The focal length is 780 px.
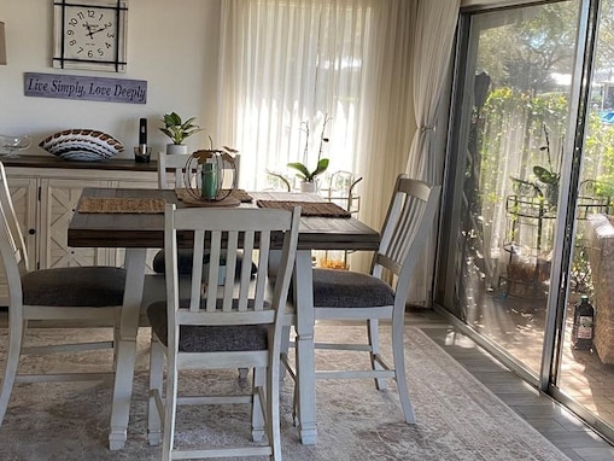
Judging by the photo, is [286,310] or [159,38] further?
[159,38]

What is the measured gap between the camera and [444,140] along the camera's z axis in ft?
16.7

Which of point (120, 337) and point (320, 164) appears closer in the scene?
point (120, 337)

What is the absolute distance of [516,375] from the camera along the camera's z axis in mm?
4097

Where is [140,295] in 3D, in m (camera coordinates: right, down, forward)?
(-0.62, 0.24, 2.91)

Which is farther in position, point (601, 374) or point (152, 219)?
point (601, 374)

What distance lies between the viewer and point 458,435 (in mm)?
3304

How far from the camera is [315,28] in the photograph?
5.08 metres

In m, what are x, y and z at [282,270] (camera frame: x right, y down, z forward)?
(-0.08, 0.13, 2.60)

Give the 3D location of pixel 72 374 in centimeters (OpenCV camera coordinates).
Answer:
(-95, 59, 316)

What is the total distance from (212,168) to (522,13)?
2.02 m

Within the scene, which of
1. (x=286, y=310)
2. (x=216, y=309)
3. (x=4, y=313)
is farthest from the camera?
(x=4, y=313)

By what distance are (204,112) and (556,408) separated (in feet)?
9.27

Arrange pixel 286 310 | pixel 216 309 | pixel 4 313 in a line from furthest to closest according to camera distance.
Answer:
1. pixel 4 313
2. pixel 286 310
3. pixel 216 309

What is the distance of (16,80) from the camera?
15.9 ft

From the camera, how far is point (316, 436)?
315 cm

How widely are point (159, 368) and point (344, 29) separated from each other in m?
2.93

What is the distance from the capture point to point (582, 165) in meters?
3.68

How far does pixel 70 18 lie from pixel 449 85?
95.9 inches

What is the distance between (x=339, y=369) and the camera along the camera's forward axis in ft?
13.2

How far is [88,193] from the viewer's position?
3.53 meters

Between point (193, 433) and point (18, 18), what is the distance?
3.00m

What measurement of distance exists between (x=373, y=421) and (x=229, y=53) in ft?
8.71
